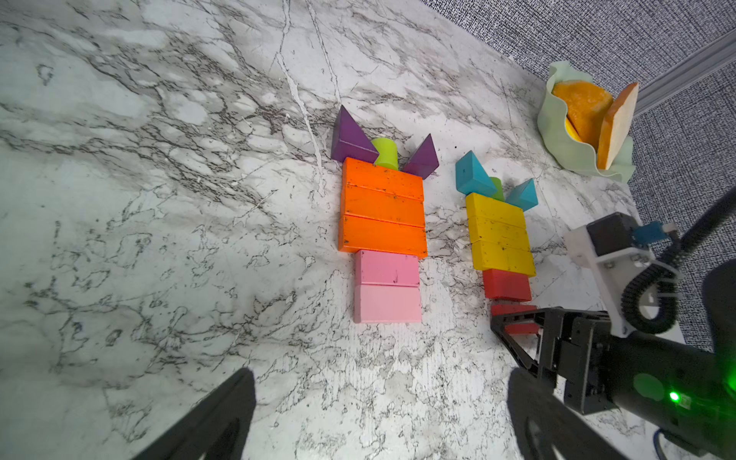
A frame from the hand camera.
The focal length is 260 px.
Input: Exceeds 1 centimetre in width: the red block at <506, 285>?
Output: yep
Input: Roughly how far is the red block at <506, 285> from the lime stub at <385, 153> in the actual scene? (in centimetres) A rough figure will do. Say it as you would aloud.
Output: nineteen centimetres
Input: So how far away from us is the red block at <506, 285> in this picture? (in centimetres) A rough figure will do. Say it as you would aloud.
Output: twenty-nine centimetres
